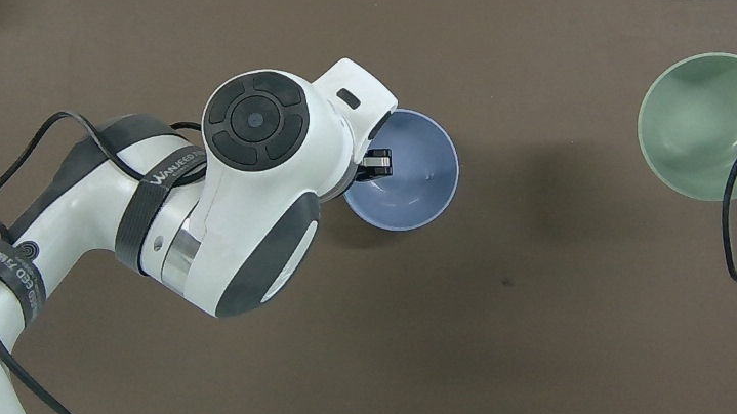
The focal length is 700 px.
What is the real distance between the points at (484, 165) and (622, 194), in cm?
17.0
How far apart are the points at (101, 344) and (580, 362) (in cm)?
56.0
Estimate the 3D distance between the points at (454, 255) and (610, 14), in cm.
35.5
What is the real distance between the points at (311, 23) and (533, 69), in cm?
28.0
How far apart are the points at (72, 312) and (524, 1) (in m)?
0.659
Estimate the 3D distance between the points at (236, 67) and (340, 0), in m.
0.154
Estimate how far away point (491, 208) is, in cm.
84.5
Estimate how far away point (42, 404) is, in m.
0.812
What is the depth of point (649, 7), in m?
0.875
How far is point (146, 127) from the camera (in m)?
0.514
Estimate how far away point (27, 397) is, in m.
0.812
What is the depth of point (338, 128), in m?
0.511
